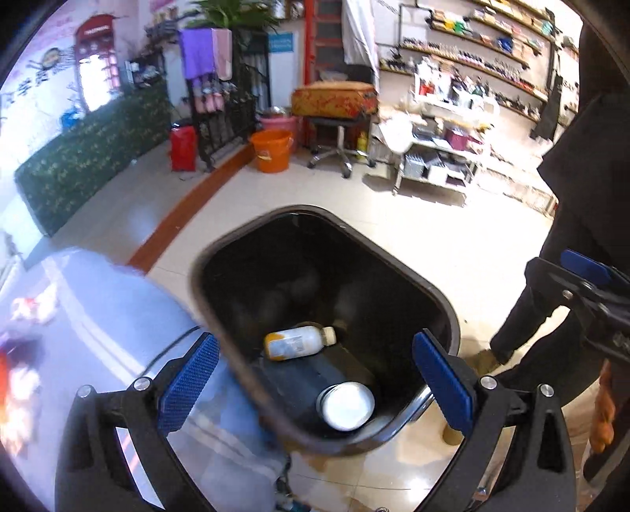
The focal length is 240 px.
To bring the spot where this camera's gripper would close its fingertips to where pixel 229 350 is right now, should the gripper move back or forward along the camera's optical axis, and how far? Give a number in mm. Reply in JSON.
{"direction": "forward", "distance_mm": 56}

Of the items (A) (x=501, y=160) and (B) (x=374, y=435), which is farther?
(A) (x=501, y=160)

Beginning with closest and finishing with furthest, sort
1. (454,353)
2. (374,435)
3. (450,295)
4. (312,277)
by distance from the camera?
1. (374,435)
2. (454,353)
3. (312,277)
4. (450,295)

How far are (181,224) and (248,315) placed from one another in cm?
109.9

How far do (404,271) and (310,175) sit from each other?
1.49 m

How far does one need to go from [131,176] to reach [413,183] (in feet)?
7.55

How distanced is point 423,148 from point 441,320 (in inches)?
54.56

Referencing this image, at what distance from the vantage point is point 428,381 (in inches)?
3.35

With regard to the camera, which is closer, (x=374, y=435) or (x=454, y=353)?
(x=374, y=435)

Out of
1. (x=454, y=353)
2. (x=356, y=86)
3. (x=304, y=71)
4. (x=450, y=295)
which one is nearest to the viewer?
(x=454, y=353)

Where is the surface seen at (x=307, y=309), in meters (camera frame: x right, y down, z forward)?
(-0.019, 0.085, 0.463)

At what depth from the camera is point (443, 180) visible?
1.23 metres

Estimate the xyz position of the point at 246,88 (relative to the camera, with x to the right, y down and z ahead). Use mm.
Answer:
(-642, -1604, 1697)

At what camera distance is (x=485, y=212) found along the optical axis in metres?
1.35

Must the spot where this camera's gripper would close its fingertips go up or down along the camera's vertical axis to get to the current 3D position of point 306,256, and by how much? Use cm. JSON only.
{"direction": "up", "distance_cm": 4.9}

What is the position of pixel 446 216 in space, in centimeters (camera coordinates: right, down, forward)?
(78.0, -29.3, 129.1)

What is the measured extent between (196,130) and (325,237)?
137.1cm

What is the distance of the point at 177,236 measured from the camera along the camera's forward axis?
3.931 ft

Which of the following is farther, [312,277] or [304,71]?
[304,71]

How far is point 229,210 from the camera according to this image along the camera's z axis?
4.379 ft

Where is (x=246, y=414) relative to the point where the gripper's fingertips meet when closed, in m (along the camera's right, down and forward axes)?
(-0.055, 0.081, 0.026)

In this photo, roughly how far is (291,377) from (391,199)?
1244 millimetres

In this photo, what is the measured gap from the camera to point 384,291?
0.28m

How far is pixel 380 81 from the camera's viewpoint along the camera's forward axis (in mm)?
1451

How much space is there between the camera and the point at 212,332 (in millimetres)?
198

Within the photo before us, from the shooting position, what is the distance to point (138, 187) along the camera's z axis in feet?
4.50

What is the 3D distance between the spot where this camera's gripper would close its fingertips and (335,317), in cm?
28.9
